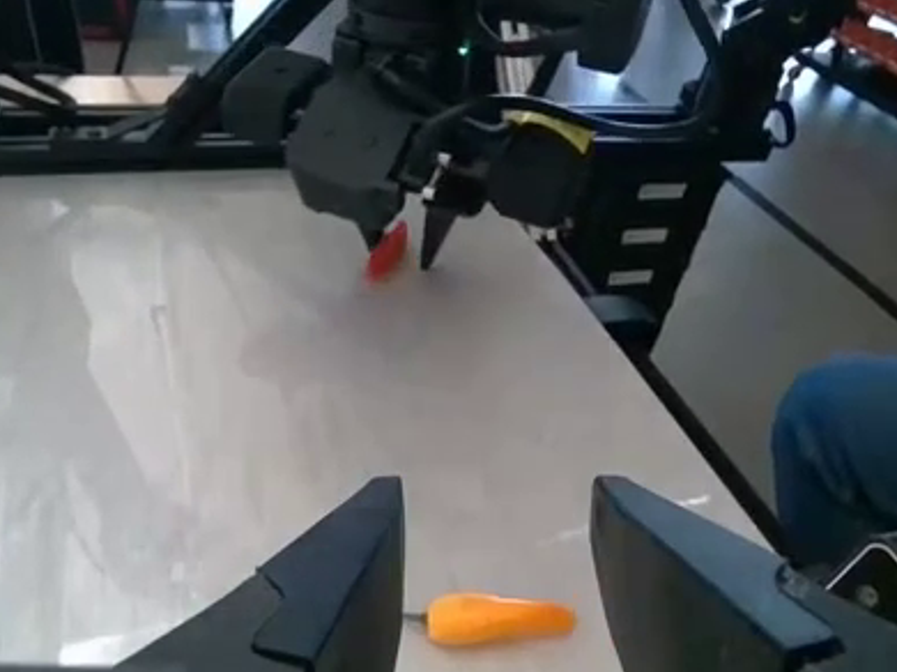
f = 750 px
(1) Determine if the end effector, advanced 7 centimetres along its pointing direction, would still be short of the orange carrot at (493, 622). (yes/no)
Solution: yes
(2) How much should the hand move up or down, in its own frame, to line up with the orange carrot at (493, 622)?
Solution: 10.9 centimetres down
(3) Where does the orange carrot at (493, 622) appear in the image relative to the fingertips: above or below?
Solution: below
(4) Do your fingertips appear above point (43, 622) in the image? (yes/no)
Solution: yes
